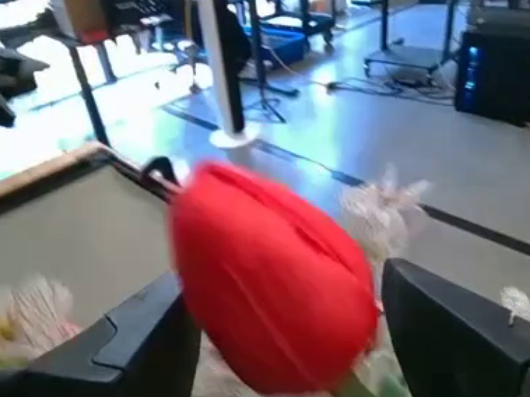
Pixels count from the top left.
Which way, and how far, should the hand shift sideways to be centered on the red bud near (273, 297)? (Unit: mm) No need to be exact. 8 mm to the left.
Compute the depth of the red bud near (273, 297) in camera coordinates. (Unit: mm) No need to be exact. 87 mm.
